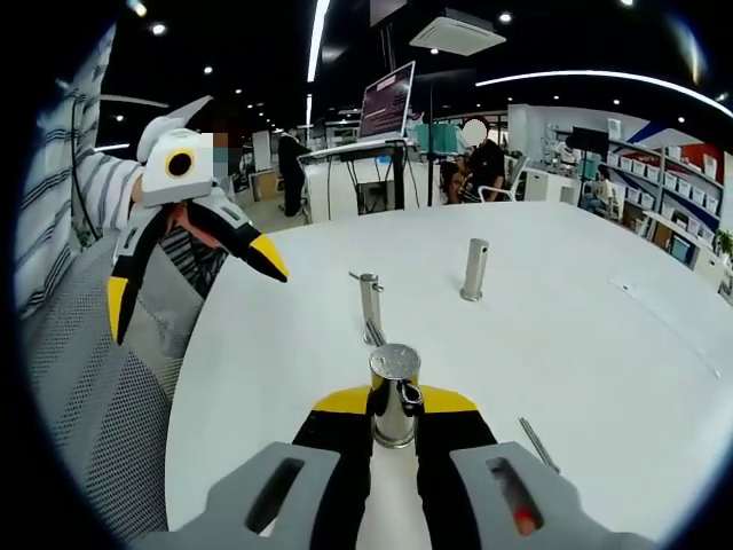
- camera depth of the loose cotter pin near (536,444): 0.106 m.
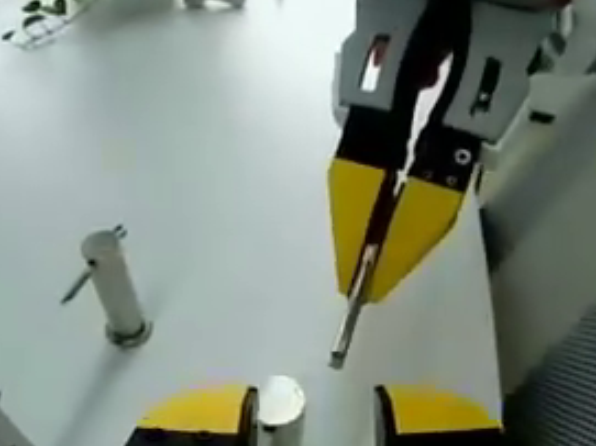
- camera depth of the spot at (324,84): 0.520 m.
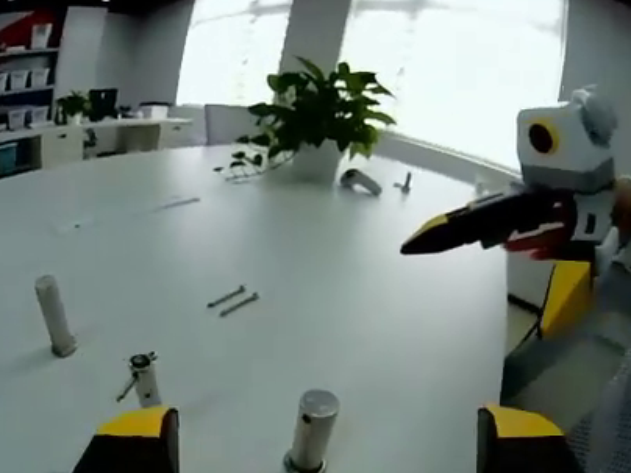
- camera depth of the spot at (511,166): 2.079 m.
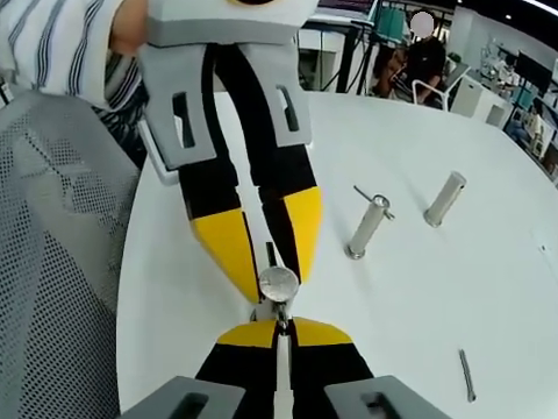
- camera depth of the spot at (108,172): 0.219 m.
